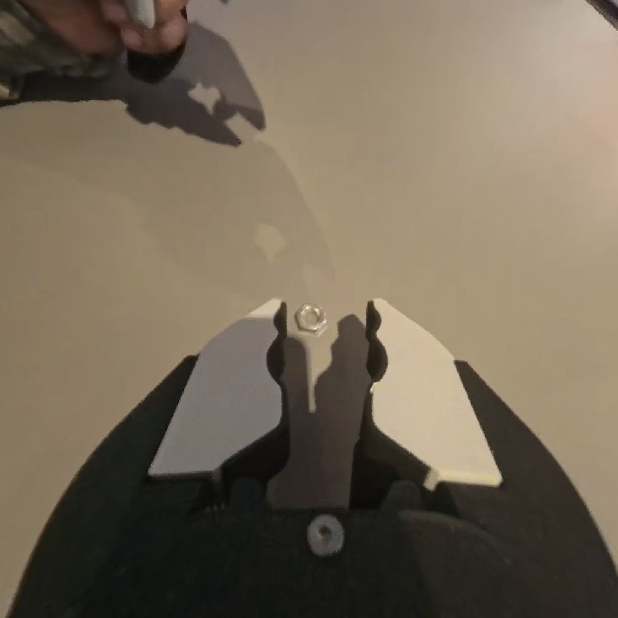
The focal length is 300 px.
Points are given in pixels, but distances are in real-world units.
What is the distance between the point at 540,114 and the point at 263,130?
0.213m

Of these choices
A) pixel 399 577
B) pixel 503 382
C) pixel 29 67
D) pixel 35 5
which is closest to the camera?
pixel 399 577

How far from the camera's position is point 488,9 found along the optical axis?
277mm

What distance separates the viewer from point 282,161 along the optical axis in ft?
0.739

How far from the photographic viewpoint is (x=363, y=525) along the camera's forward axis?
0.157ft

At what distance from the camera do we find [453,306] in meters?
0.181

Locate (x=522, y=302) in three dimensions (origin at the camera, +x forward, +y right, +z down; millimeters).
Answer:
(180, 133, -3)

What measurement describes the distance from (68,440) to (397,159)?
26.5cm

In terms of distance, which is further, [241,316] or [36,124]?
[36,124]

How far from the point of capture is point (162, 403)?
7.8cm

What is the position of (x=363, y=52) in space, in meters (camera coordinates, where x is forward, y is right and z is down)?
(0.262, 0.047, -0.211)

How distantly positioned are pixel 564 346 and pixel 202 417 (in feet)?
0.660

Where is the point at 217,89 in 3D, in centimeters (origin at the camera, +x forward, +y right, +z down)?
(25.2, -6.9, -16.9)

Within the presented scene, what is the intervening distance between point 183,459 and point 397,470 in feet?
0.152

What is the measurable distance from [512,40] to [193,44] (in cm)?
26.9

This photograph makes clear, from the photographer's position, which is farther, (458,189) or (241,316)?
(458,189)

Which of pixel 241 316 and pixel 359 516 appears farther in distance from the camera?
pixel 241 316

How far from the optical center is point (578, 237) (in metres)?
0.194

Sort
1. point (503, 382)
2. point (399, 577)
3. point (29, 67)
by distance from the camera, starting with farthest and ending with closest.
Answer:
point (29, 67) > point (503, 382) > point (399, 577)

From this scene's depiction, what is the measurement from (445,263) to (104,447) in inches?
7.51

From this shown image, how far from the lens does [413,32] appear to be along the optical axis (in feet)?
0.883

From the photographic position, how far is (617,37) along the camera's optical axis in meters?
0.260

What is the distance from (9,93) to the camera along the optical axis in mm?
247
